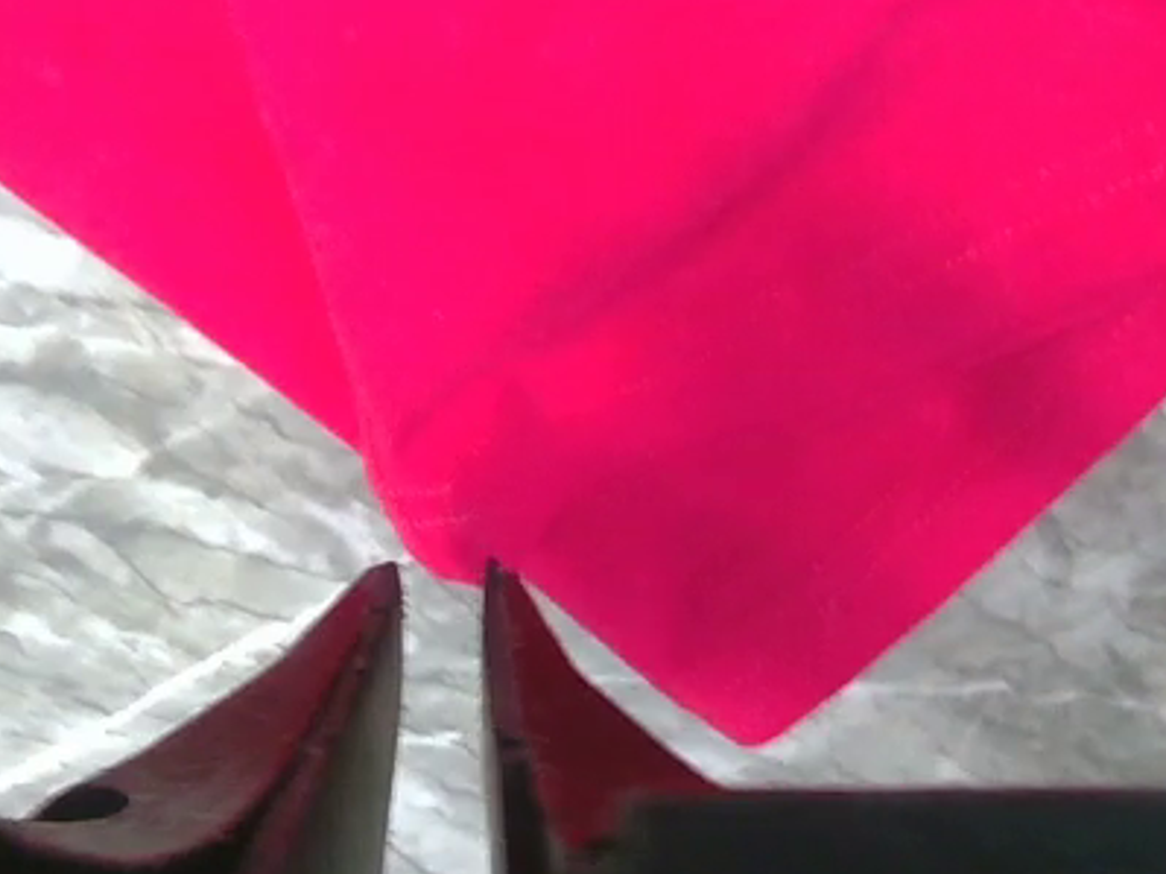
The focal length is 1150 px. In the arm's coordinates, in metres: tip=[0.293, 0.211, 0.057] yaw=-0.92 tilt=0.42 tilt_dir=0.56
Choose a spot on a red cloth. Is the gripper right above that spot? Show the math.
Red cloth: at (732, 162)
Spot straight below the gripper: (437, 480)
Error right in the image ≈ 0.041 m
Error up in the image ≈ 0.048 m
Image right, in the arm's axes = (cos(yaw), sin(yaw)) = (cos(-0.92), sin(-0.92)) = (0.606, -0.796)
Image up, in the arm's axes = (-sin(yaw), cos(yaw)) = (0.796, 0.606)
Move = error right × image right + error up × image up = 0.041 × (0.606, -0.796) + 0.048 × (0.796, 0.606) = (0.063, -0.004) m
Target = tip + move = (0.293, 0.211) + (0.063, -0.004) = (0.356, 0.207) m
Length of the move = √(0.063² + (-0.004)²) = 0.063 m
Lined up (within 0.02 m)? 0.063 ≥ 0.02, so no
